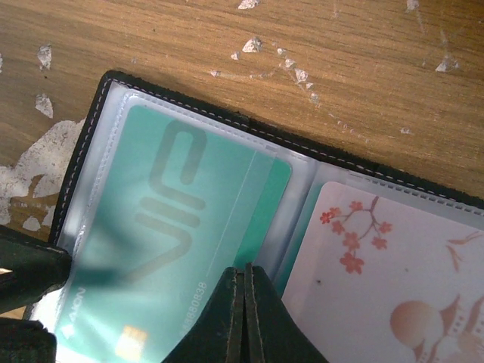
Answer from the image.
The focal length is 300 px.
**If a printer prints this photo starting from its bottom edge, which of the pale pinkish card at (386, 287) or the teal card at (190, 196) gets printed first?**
the pale pinkish card

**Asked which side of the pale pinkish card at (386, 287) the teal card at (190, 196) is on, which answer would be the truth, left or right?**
left

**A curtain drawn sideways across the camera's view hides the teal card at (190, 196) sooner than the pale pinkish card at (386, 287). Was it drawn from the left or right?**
left

